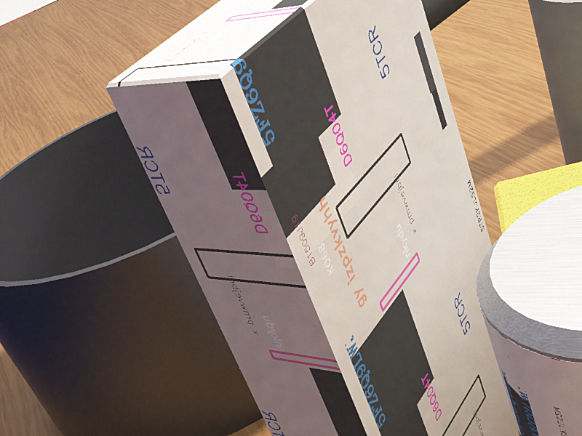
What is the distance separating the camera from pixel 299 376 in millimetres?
253

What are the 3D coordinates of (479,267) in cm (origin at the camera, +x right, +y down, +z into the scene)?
(6.0, 1.6, 30.0)

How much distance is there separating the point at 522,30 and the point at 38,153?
0.347 meters

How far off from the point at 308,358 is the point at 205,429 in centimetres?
15.5

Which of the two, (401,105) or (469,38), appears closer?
(401,105)

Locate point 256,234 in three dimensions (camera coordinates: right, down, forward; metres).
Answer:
(-0.008, 0.004, 0.227)

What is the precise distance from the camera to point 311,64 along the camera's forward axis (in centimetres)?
22.7

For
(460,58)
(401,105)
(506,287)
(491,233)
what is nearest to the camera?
(506,287)

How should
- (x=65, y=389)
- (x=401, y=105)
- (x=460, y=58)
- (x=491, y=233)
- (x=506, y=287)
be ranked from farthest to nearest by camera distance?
(x=460, y=58), (x=491, y=233), (x=65, y=389), (x=401, y=105), (x=506, y=287)

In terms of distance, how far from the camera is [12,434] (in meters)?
0.444

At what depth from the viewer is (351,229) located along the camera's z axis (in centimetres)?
24.3

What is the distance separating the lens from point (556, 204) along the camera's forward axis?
22.8 cm

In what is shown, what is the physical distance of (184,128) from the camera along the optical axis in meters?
0.218

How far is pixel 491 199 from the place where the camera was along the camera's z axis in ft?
1.562

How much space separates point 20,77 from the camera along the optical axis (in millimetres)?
1007

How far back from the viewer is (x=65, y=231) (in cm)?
49.4

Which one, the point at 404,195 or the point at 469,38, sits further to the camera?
the point at 469,38

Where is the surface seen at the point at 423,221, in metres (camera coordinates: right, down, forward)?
(0.038, 0.001, 0.271)

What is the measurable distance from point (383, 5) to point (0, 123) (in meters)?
0.704

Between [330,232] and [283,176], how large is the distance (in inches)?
0.93

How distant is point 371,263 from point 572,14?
0.648ft

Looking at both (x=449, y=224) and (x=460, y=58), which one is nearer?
(x=449, y=224)

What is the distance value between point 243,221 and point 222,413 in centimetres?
17.7
